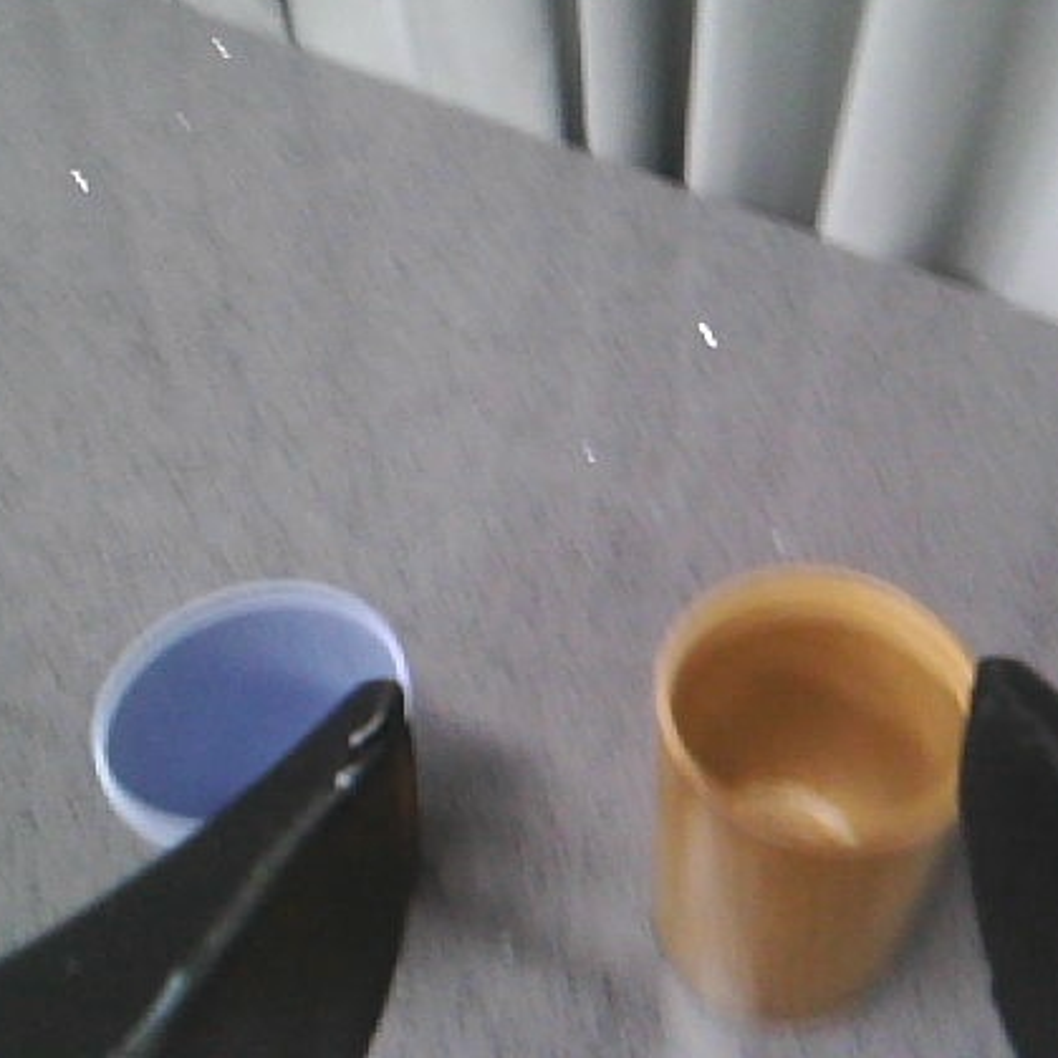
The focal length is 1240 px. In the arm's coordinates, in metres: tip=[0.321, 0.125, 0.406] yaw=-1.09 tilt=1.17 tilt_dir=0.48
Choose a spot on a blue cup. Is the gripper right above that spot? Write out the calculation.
Blue cup: pixel (238, 703)
Going straight down, the gripper lands: below the picture
Error right in the picture ≈ -0.137 m
Error up in the picture ≈ 0.147 m
Picture right, in the arm's axes = (cos(yaw), sin(yaw)) = (cos(-1.09), sin(-1.09)) = (0.462, -0.887)
Picture up, in the arm's axes = (-sin(yaw), cos(yaw)) = (0.887, 0.462)
Move = error right × picture right + error up × picture up = -0.137 × (0.462, -0.887) + 0.147 × (0.887, 0.462) = (0.067, 0.189) m
Goal = tip + move = (0.321, 0.125) + (0.067, 0.189) = (0.388, 0.314) m
Distance to move = √(0.067² + 0.189²) = 0.201 m
Lined up (within 0.02 m)? 0.201 ≥ 0.02, so no
